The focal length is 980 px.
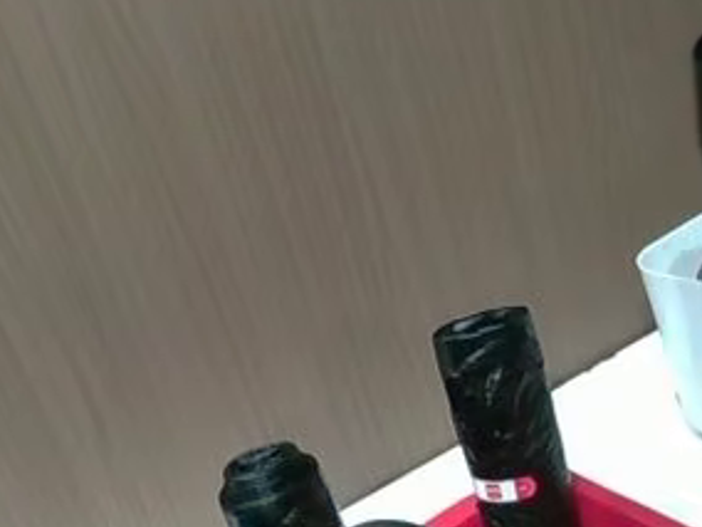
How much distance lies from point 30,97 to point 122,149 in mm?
55

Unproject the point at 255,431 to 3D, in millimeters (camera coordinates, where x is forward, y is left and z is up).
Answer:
(605, 59, -104)

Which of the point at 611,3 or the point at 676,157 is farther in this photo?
the point at 676,157

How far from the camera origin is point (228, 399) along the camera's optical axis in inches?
23.34

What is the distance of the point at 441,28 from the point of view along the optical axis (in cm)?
61.5

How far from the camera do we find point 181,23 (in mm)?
542

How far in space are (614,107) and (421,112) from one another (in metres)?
0.158

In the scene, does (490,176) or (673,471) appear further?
(490,176)

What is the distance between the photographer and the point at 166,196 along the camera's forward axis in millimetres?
555

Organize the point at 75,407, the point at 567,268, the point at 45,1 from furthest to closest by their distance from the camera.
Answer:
1. the point at 567,268
2. the point at 75,407
3. the point at 45,1

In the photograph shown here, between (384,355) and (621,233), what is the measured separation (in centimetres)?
20.7

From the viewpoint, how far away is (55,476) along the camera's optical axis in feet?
1.814

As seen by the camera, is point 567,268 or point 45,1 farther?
point 567,268

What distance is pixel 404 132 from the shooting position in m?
0.615

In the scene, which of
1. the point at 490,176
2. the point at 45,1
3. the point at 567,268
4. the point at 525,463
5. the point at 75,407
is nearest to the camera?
the point at 525,463

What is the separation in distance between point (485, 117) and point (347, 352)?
0.178 m

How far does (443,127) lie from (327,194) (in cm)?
9.1

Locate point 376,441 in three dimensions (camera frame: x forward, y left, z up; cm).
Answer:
(64.7, -1.7, -11.8)

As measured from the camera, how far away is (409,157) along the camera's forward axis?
0.621 m

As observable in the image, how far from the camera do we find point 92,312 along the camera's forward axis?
1.794 ft

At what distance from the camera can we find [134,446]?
0.571 metres

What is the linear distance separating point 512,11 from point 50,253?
1.081ft

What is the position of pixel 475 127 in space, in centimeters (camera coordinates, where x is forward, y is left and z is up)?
(63.8, -8.1, 8.9)
